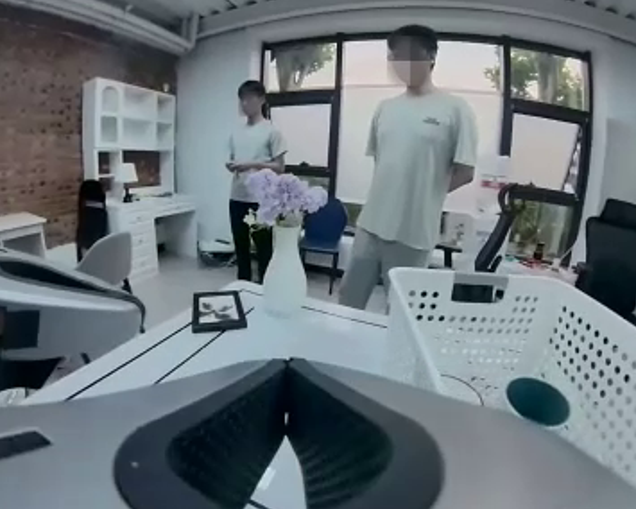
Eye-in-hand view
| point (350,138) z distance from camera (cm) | 266 |
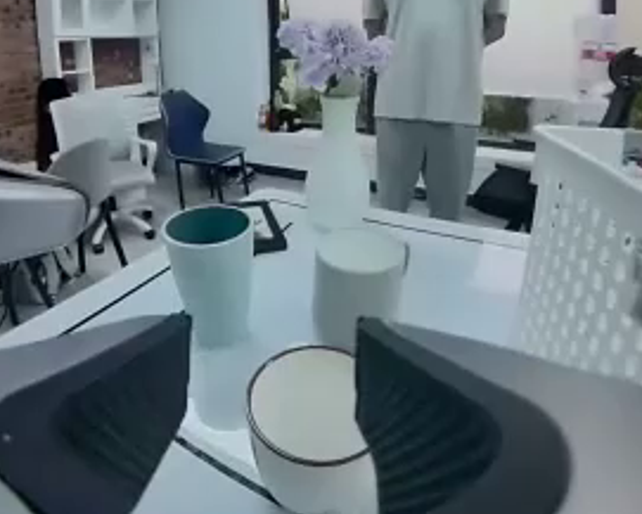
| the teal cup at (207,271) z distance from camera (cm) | 29 |
